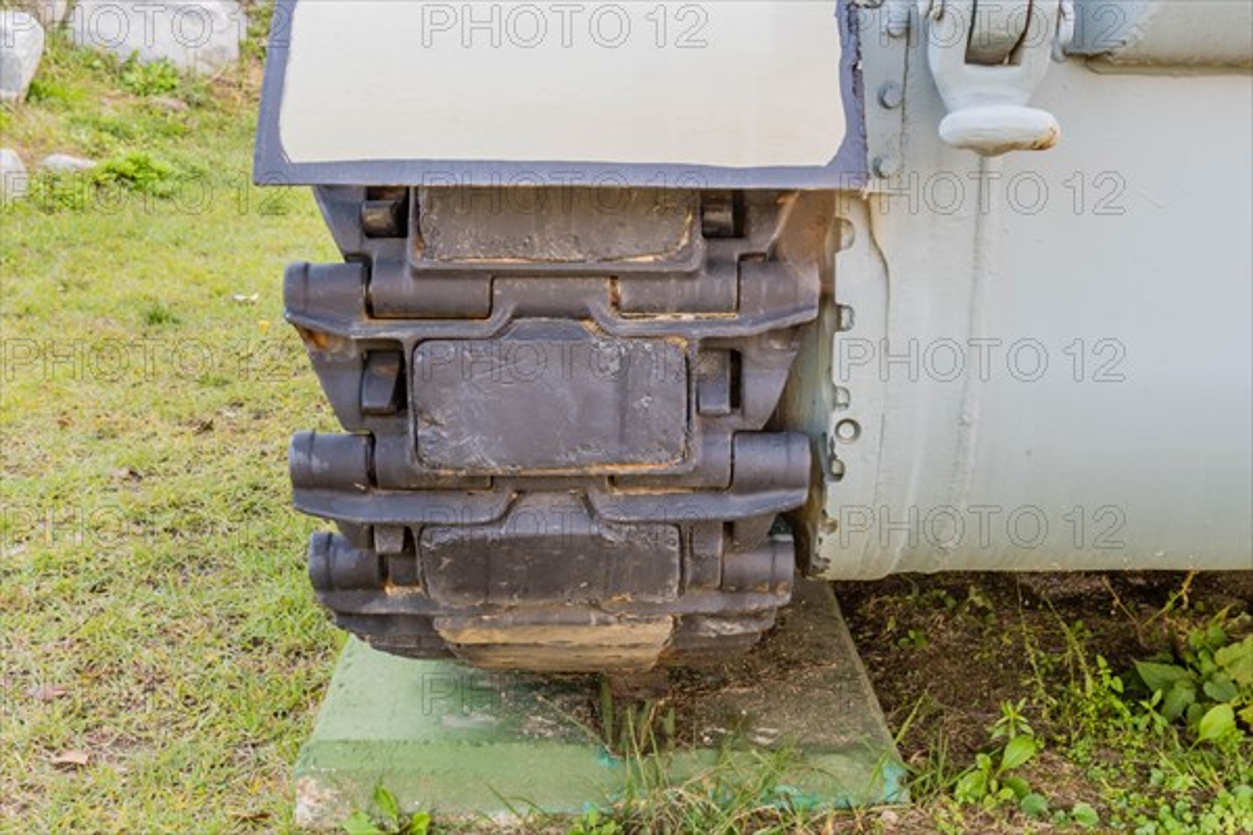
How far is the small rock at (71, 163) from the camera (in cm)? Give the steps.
Opposite edges: (40, 163), (96, 163)
True size ≈ 28.5 cm
Size in pixels = 96 - 40 = 56 px
Focal length ≈ 1410 px
Distance from the camera = focal length × true size / size in pixels = 1410 × 28.5 / 56 = 717.6 cm
